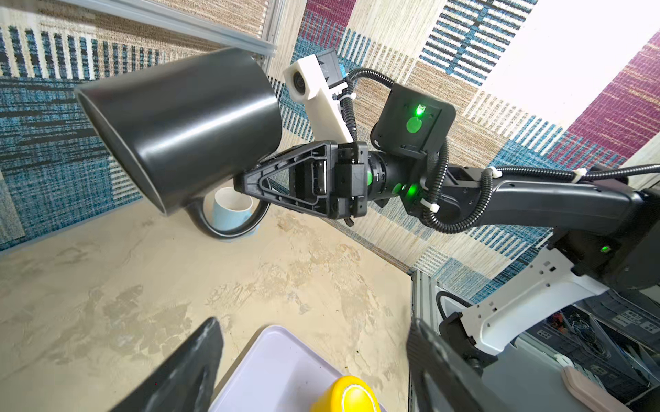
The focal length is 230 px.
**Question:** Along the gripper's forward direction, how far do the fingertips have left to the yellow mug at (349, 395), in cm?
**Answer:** 10.3 centimetres.

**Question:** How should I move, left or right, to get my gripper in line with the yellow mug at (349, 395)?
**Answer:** Right.

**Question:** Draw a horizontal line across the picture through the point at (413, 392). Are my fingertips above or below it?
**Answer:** Above.

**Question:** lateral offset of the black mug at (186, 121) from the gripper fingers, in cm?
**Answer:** Left: 7.0 centimetres.

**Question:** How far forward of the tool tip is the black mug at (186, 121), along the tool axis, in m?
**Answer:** 0.065 metres.

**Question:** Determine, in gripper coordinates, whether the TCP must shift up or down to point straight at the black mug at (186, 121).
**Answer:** Up.

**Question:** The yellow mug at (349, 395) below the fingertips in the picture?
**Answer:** Yes.

